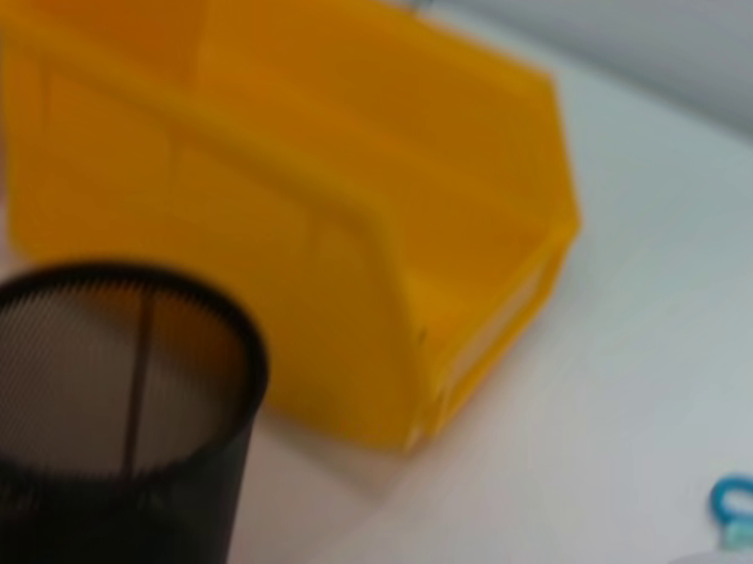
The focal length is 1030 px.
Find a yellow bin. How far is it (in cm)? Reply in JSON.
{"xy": [227, 116], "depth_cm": 34.7}
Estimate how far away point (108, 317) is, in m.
0.281
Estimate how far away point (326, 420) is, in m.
0.381
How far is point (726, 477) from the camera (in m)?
0.410
